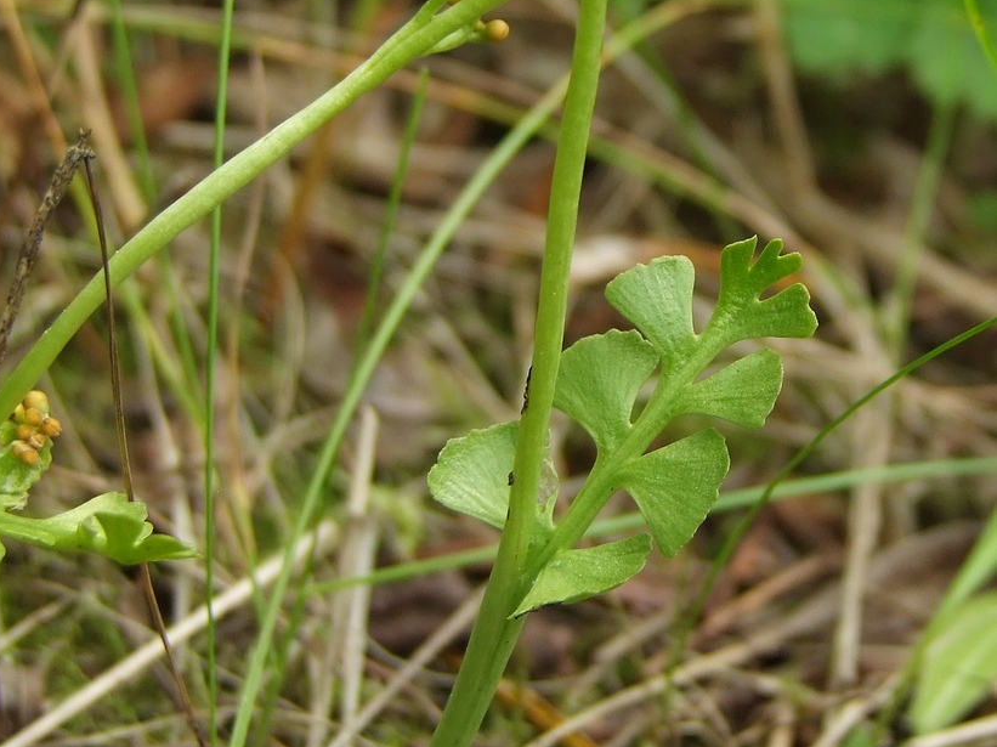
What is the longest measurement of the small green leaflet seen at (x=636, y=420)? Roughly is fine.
3 cm
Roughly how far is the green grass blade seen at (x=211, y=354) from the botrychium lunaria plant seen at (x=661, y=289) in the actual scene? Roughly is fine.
3 cm
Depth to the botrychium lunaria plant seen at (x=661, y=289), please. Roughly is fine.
15 cm
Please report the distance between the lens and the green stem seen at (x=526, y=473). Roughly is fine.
14 cm
